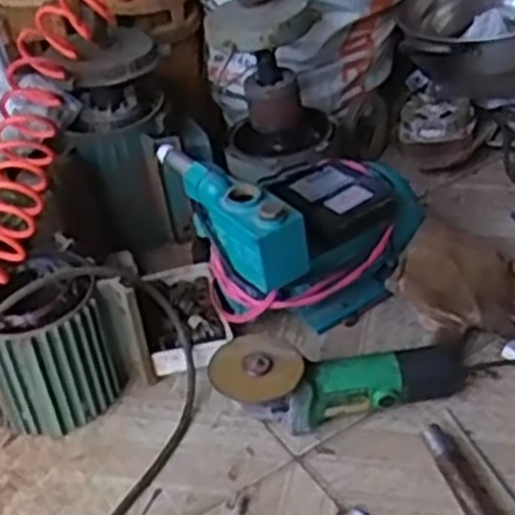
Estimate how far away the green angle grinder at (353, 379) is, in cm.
97.4
